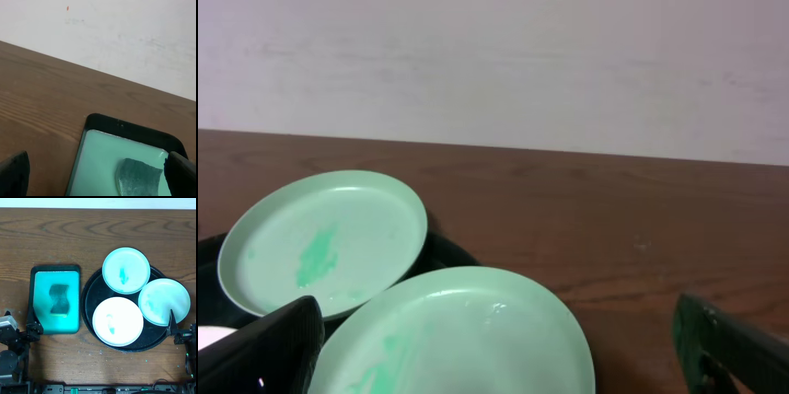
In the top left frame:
Input: Along the gripper's pointing direction, how far is the fingertip plane from the tray at [102, 158], in centimeters? Just the number.
Output: 15.2
Input: how much do we shift the wrist sideways to center the fingers on the tray at [102, 158]
[centimeters] Just the number. Positive means left.
Output: -0.8
